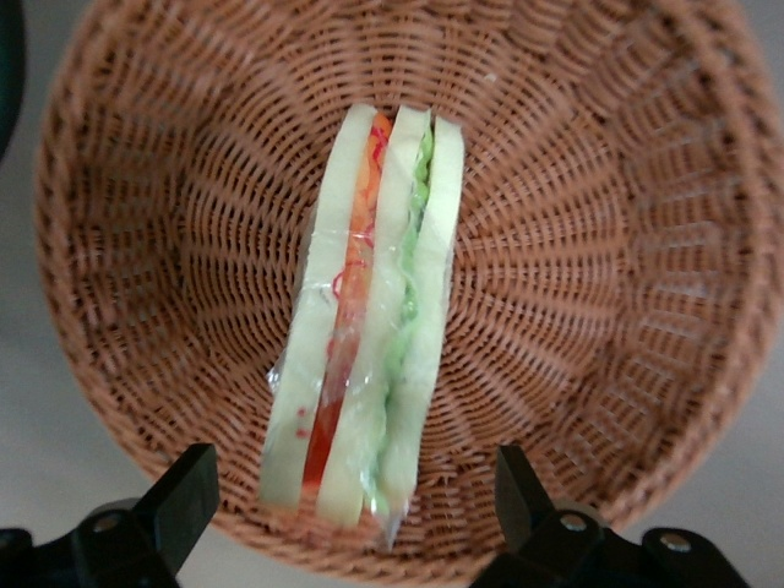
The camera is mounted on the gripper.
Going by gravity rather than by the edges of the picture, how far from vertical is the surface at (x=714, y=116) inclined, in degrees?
30
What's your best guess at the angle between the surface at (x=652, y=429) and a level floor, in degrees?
63
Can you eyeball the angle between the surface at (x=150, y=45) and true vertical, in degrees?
35
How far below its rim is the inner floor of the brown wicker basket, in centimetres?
4.3
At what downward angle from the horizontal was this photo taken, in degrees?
73
